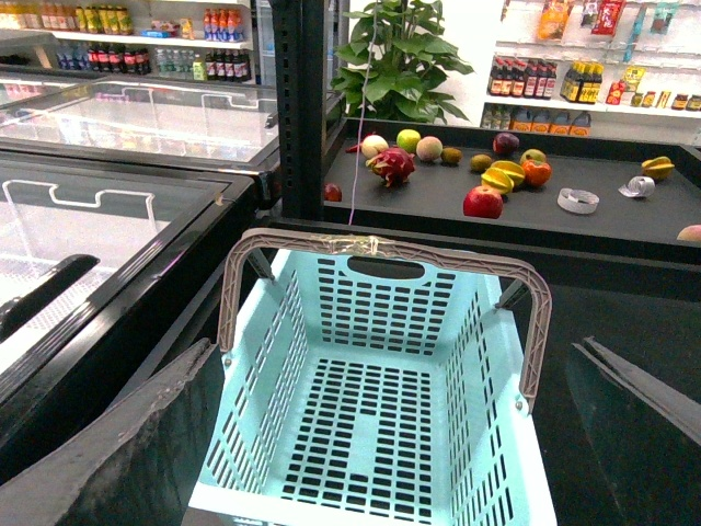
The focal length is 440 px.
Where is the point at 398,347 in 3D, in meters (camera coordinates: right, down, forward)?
(0.077, 0.126, 0.701)

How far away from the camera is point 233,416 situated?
16.68 inches

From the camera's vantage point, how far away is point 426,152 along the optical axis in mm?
1473

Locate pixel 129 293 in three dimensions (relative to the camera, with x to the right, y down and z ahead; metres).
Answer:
(-0.286, 0.031, 0.565)

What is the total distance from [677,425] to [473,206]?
3.556 ft

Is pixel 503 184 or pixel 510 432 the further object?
pixel 503 184

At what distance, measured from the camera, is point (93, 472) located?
0.061 metres

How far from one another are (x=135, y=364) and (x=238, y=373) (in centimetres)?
21.1

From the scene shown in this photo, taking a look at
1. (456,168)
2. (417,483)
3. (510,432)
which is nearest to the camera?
(510,432)

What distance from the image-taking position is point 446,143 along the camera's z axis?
164.2 centimetres

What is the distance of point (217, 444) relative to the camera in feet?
1.289

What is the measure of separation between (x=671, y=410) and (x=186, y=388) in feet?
0.280

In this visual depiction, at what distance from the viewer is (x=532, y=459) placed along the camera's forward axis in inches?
13.99

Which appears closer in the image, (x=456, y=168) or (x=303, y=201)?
(x=303, y=201)

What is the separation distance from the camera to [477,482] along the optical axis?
43.8cm

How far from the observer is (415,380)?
674mm

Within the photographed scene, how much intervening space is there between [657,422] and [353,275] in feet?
1.938

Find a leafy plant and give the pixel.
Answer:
(397,57)
